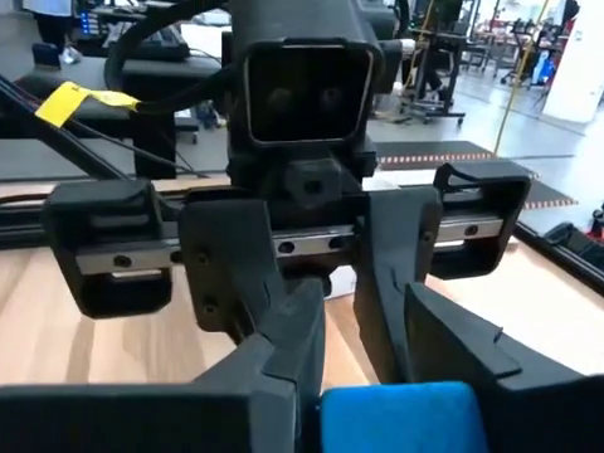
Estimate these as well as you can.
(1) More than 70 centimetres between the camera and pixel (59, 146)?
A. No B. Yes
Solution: A
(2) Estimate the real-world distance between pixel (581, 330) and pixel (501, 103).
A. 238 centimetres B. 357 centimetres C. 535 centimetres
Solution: C
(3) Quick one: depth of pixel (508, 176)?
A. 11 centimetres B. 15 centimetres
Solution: B
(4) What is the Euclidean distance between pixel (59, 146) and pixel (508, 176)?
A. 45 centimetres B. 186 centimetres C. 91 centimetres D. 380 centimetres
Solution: A
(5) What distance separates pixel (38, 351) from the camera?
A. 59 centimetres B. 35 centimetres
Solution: B
